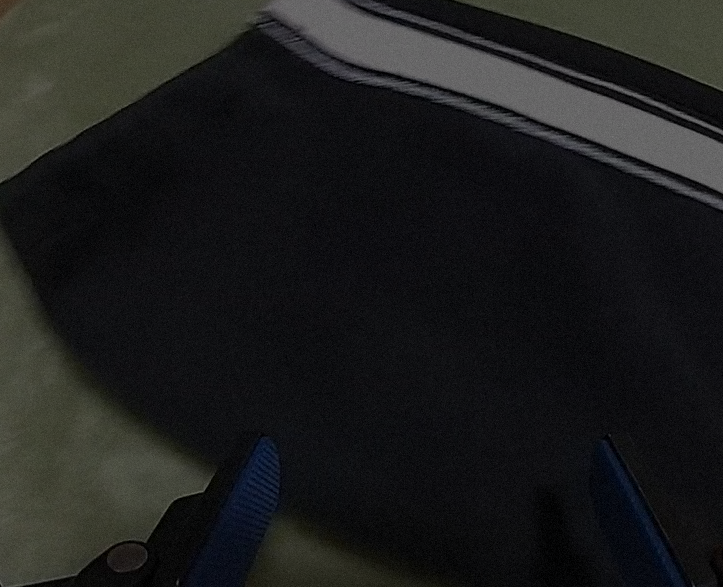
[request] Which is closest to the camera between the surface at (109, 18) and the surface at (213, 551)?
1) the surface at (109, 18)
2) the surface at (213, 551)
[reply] 2)
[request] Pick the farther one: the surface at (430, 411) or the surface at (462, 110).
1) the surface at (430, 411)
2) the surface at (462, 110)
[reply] 2)
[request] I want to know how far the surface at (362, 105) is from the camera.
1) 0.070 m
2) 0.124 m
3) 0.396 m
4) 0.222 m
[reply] 4)
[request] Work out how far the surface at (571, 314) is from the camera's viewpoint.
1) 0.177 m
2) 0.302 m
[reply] 1)
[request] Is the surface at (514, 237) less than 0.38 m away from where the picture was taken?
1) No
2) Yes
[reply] 2)
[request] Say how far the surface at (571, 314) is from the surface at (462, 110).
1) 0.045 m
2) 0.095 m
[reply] 2)
